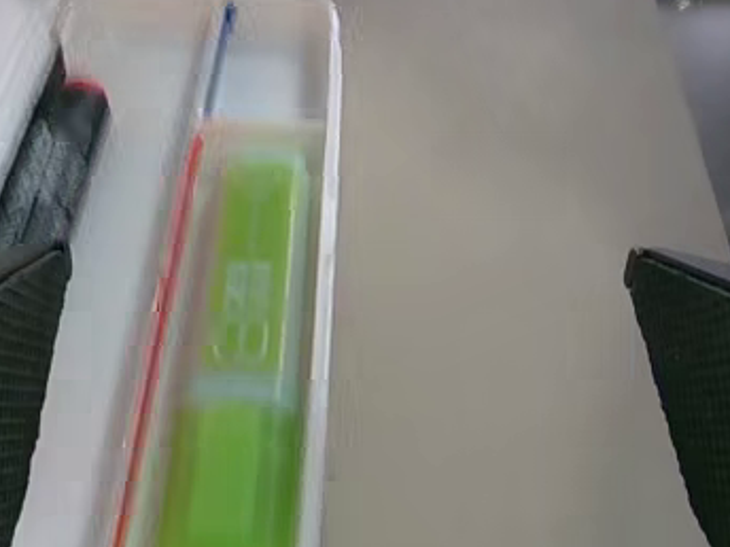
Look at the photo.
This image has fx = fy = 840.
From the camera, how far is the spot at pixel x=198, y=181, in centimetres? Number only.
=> 21.3
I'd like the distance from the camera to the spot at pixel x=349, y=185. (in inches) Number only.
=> 9.1
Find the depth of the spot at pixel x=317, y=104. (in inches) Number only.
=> 9.6
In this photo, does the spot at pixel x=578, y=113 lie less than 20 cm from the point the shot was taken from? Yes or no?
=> no
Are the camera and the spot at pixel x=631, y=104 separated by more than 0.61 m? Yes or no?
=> no
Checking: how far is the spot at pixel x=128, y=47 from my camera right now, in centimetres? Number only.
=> 25.0
